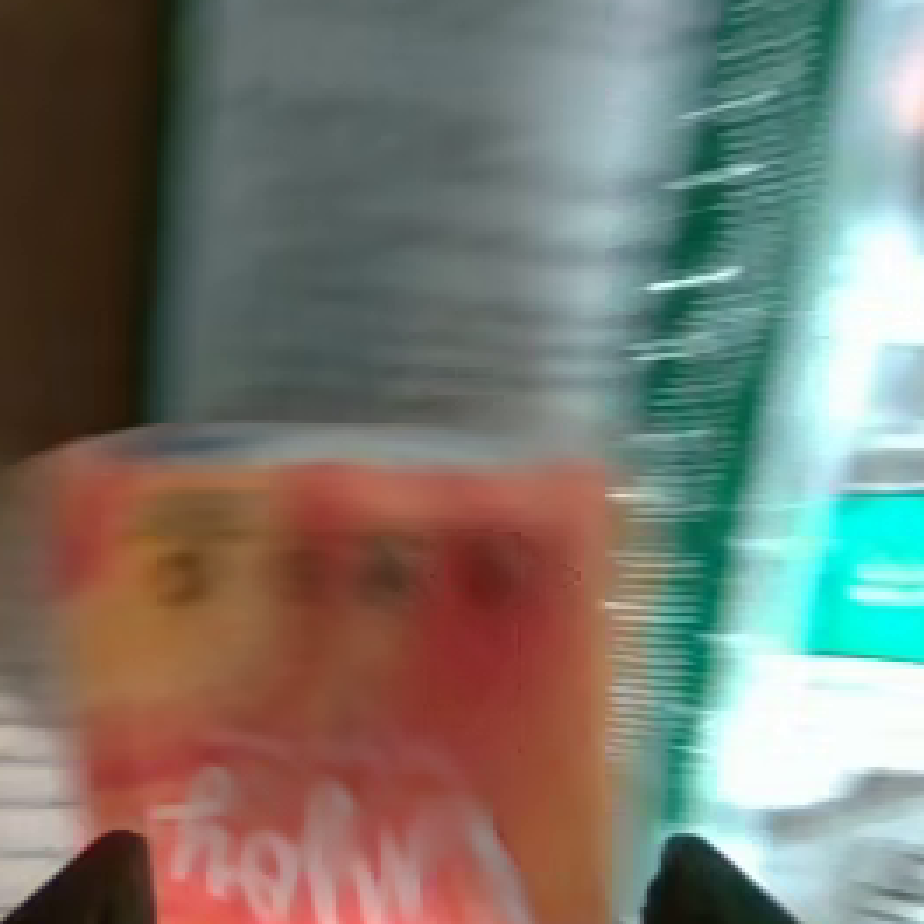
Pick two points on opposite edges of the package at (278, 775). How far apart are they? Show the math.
Actual size ≈ 4.5 cm
Edges: (82, 775), (607, 775)
Size in the image = 607 - 82 = 525 px
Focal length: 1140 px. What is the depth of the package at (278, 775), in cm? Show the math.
Distance from the camera = focal length * actual size / size in the image = 1140 * 4.5 / 525 = 9.8 cm
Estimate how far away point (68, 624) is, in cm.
9.8
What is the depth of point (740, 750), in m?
0.134
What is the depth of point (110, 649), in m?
0.097
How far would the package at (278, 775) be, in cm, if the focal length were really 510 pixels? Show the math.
Distance from the camera = focal length * actual size / size in the image = 510 * 4.5 / 525 = 4.4 cm
